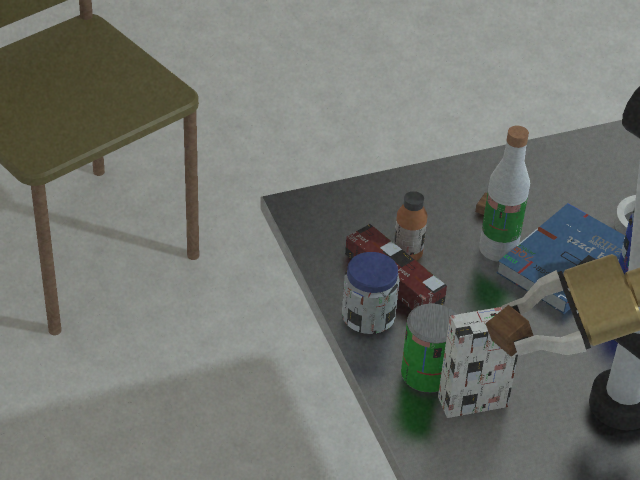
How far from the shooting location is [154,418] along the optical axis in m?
3.05

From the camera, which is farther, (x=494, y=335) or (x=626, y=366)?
(x=626, y=366)

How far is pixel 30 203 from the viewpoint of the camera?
351.6 cm

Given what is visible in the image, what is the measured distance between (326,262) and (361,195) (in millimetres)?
167

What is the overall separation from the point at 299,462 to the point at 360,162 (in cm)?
96.2

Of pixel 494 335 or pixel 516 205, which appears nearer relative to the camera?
pixel 494 335

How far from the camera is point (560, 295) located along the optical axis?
216.7 cm

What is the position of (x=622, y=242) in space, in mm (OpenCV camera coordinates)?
(465, 4, 2257)

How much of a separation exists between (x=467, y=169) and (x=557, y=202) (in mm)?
158

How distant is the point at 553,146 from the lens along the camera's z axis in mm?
2461

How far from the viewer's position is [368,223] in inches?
90.65

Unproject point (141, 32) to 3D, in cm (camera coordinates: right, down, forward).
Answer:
(-49.2, -57.2, 404.5)

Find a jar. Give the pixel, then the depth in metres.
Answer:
(370,293), 2.071 metres

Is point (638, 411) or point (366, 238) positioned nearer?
point (638, 411)

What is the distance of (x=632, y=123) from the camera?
5.372 feet

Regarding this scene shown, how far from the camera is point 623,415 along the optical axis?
199.4cm

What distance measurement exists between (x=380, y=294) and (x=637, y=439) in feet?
1.33

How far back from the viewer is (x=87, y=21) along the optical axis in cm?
328.1
